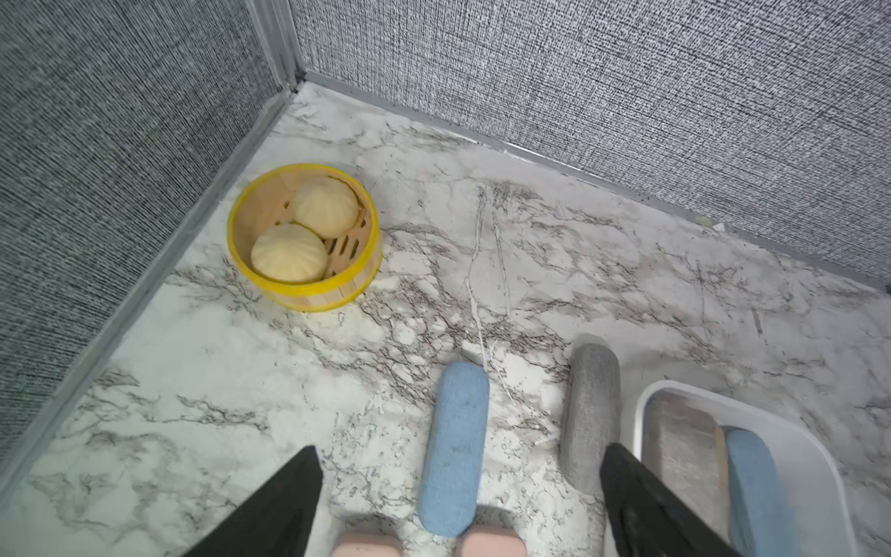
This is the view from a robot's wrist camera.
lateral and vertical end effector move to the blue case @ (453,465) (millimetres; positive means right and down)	-1, 206
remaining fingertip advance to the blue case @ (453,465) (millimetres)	140
